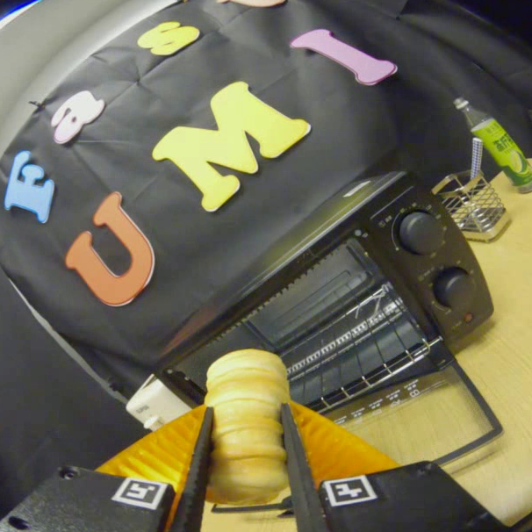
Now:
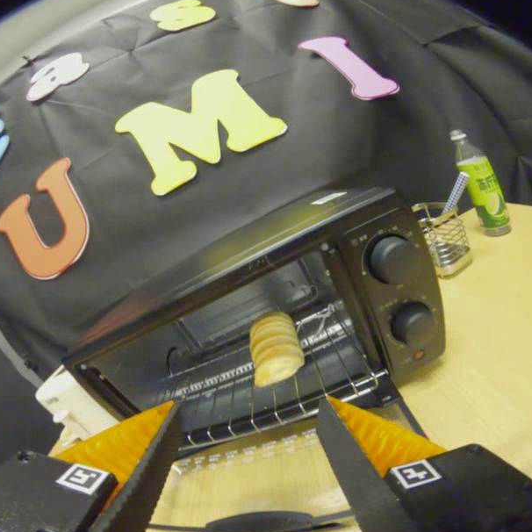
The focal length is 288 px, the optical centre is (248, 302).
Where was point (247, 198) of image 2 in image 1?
[293, 201]
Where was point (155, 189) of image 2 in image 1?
[206, 206]
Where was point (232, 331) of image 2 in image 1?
[300, 326]
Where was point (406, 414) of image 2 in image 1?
[462, 377]
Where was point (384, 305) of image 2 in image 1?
[422, 275]
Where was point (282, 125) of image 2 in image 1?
[305, 125]
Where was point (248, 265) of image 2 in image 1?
[295, 260]
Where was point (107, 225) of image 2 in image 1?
[169, 247]
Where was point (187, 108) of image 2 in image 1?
[213, 126]
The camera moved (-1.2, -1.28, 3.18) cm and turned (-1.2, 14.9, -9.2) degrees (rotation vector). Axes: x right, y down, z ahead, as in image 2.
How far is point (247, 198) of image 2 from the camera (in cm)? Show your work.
Same point in image 1: (293, 201)
Lens distortion: too large to triangulate
Estimated depth ≈ 54.9 cm
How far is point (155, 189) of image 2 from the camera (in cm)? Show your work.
Same point in image 1: (206, 206)
Lens distortion: too large to triangulate
Estimated depth ≈ 55.4 cm
